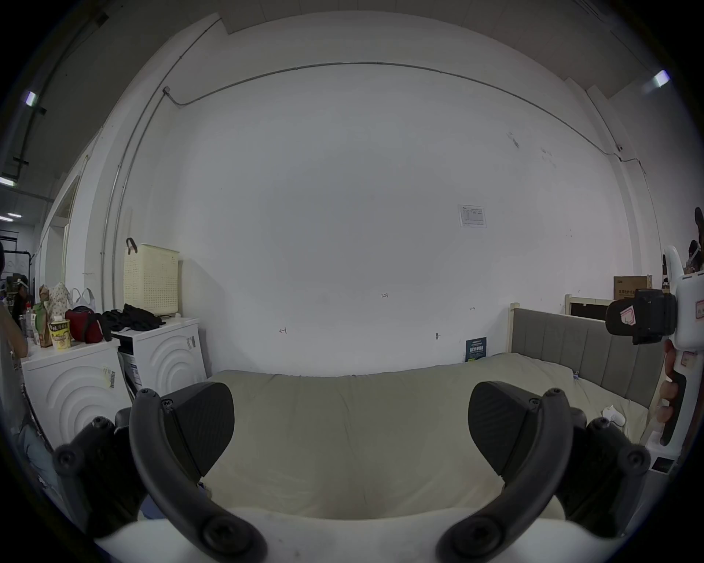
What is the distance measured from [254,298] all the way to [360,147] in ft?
4.169

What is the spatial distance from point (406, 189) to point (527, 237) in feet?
3.519

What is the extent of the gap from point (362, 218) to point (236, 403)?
1244 mm

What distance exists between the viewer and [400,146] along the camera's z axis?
128.3 cm

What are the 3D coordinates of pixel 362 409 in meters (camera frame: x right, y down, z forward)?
(0.044, 0.545, 0.783)

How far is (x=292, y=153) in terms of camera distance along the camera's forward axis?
4.185 feet

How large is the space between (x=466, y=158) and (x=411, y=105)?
2.126ft

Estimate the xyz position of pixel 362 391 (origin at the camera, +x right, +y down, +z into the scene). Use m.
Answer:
(0.052, 0.549, 0.958)

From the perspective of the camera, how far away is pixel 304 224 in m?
1.269

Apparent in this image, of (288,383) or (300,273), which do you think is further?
(300,273)

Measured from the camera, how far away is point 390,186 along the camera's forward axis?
1276 mm

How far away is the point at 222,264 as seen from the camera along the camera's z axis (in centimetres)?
126.5

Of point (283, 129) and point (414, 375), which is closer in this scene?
point (414, 375)

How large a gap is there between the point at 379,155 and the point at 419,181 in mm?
339

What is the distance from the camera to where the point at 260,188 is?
1272 millimetres

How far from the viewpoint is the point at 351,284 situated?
126.2cm

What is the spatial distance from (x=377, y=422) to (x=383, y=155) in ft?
5.100

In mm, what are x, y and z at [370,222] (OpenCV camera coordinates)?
(117, -377, 1271)

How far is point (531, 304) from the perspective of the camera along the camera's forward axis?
4.075ft

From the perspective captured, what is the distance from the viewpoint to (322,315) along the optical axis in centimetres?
125.5

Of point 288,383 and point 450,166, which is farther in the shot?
point 450,166
